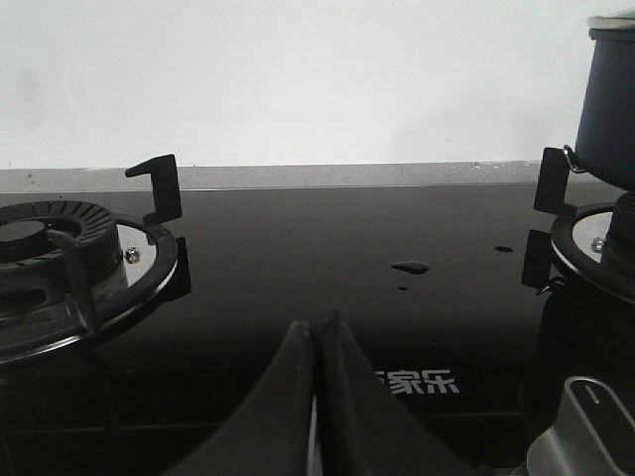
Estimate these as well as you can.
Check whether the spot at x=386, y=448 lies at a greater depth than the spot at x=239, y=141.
No.

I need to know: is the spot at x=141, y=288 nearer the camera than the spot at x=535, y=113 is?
Yes.

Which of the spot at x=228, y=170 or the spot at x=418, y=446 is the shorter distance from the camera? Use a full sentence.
Out of the spot at x=228, y=170 and the spot at x=418, y=446, closest to the camera is the spot at x=418, y=446.

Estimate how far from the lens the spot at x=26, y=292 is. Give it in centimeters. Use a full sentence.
The spot at x=26, y=292 has a depth from the camera of 26.3 centimetres.

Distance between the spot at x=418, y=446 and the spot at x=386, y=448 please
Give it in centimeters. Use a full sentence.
In the real scene, the spot at x=418, y=446 and the spot at x=386, y=448 are separated by 0.4 centimetres, point to point.

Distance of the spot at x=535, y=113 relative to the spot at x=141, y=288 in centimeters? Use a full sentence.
The spot at x=141, y=288 and the spot at x=535, y=113 are 45.9 centimetres apart.

